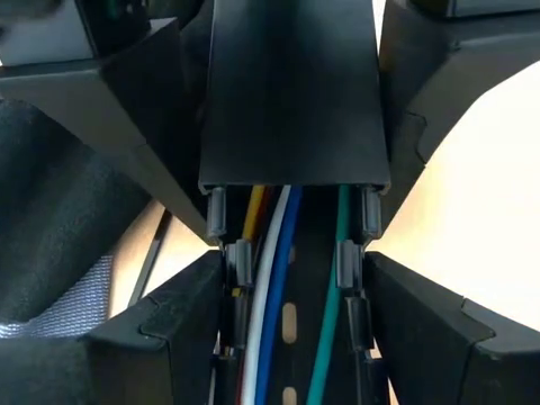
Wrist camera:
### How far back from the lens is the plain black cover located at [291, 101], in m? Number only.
0.10

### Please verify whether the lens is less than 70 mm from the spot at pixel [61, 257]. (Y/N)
N

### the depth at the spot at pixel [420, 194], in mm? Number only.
142

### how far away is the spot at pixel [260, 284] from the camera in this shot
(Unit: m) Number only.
0.10

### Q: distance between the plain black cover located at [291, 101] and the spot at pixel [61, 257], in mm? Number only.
99

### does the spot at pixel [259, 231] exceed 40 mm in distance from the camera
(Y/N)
Y

